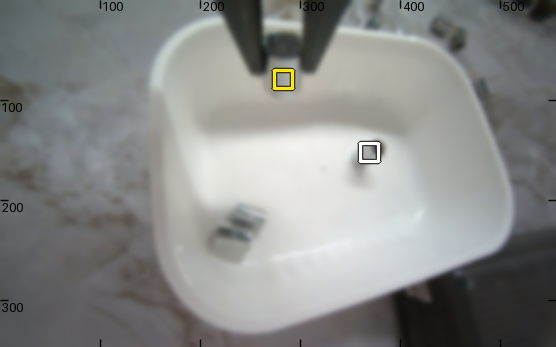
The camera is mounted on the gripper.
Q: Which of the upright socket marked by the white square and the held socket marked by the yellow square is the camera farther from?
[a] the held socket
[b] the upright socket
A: b
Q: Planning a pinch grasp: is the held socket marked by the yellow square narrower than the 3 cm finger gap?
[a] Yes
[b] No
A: a
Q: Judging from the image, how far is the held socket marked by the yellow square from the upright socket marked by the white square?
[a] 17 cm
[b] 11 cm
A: b
